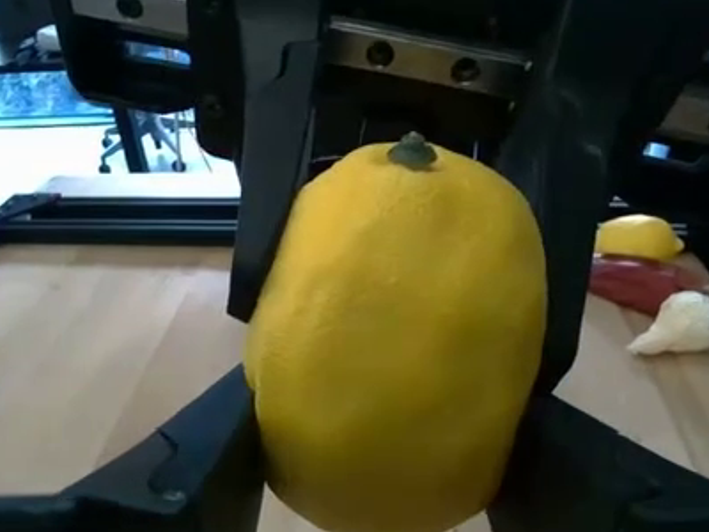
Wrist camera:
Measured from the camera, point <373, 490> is 8 centimetres away.
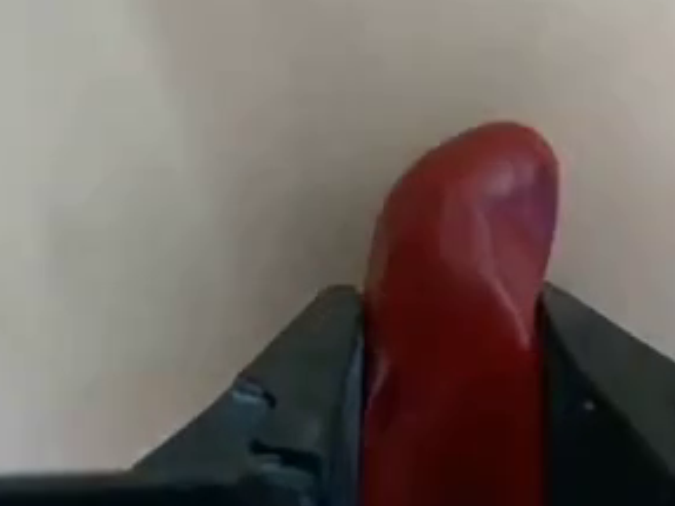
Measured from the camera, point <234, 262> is 12 centimetres away.
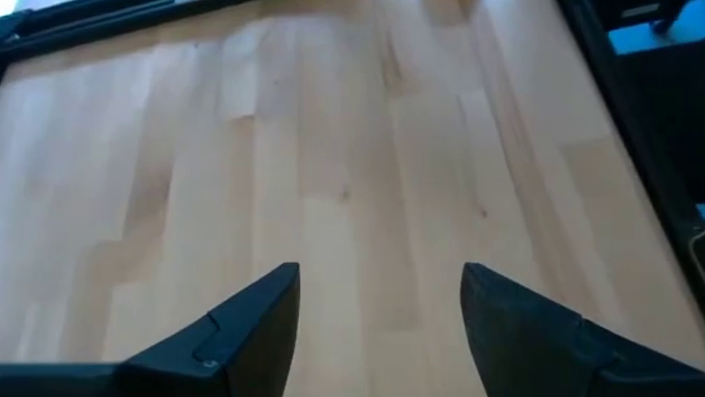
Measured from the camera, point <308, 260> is 37 centimetres away.
